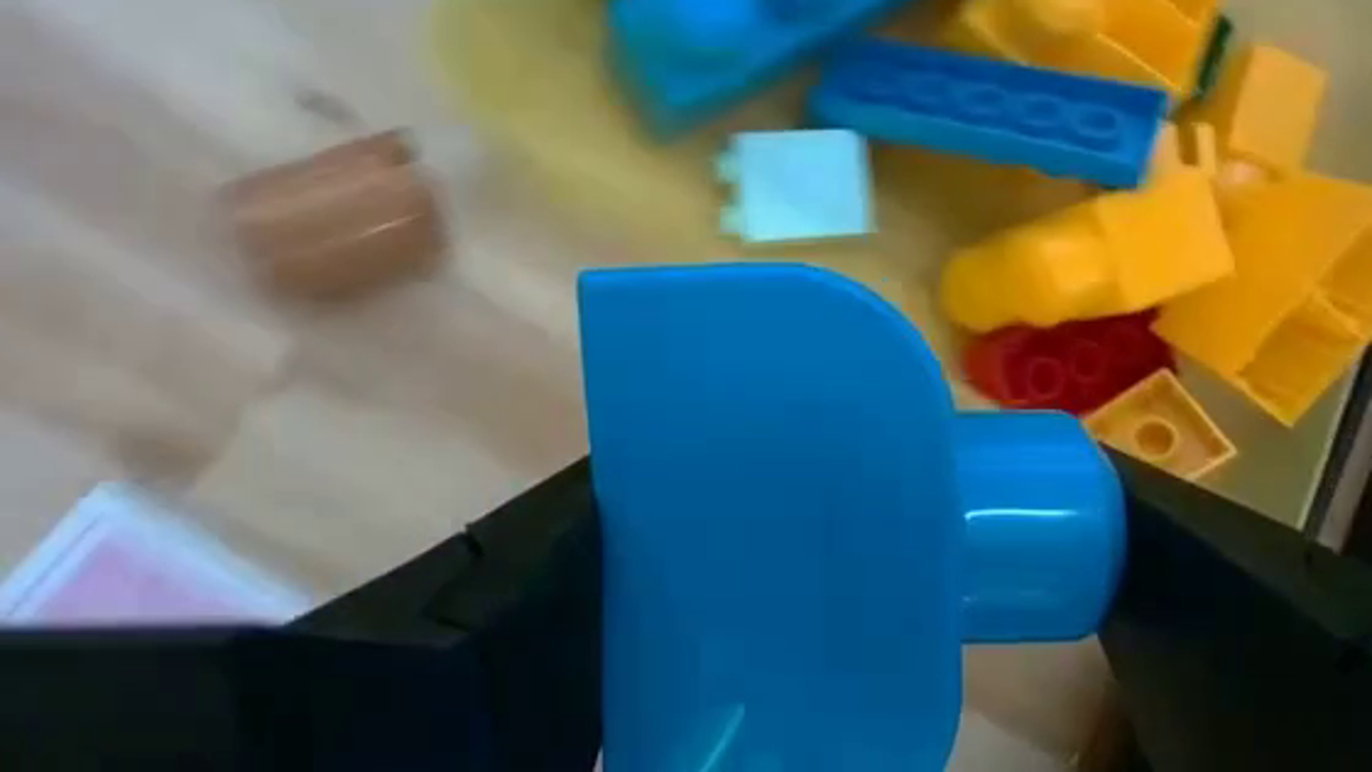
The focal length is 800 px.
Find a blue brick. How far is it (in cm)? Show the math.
Location: (763, 479)
Endpoints: (601, 517), (1123, 517)
Size in the image = 1123 - 601 = 522 px
Actual size ≈ 5.7 cm
Distance from the camera = focal length · actual size / size in the image = 800 · 5.7 / 522 = 8.7 cm
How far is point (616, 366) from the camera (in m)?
0.079
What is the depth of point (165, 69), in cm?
20.6
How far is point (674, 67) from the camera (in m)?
0.198
